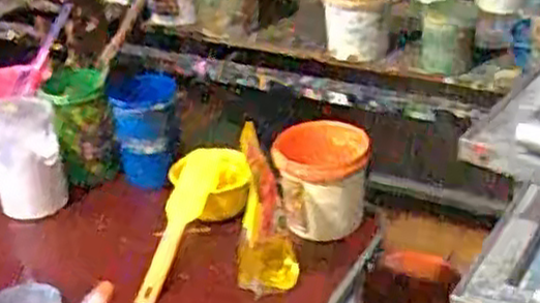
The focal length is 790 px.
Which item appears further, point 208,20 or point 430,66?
point 208,20

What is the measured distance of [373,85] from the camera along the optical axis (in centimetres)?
130.0

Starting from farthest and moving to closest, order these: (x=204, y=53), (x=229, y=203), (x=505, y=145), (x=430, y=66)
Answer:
1. (x=204, y=53)
2. (x=430, y=66)
3. (x=229, y=203)
4. (x=505, y=145)

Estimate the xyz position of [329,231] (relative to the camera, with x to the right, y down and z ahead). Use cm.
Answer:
(8.1, 10.8, 107.3)

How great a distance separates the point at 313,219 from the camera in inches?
42.16

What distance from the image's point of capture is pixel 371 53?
4.392 ft

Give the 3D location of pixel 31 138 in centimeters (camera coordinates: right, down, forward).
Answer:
(-33.3, -1.9, 114.7)

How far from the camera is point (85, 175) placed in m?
1.195

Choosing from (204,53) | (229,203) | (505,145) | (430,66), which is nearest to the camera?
(505,145)

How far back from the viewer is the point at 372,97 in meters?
1.316

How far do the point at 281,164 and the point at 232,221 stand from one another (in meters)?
0.132

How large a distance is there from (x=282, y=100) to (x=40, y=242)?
0.463m

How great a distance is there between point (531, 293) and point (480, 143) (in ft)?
0.483

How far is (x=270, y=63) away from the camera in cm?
139.7

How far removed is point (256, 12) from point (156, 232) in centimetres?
48.3

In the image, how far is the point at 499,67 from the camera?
4.103 feet

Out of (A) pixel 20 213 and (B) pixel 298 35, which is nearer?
(A) pixel 20 213

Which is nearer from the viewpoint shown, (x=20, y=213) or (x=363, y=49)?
(x=20, y=213)

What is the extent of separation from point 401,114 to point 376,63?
9.7 centimetres

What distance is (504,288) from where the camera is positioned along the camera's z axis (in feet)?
2.507

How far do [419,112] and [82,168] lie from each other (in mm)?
539

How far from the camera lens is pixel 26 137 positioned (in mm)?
1144

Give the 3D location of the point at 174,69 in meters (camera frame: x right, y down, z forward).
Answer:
(-0.174, -0.150, 1.470)
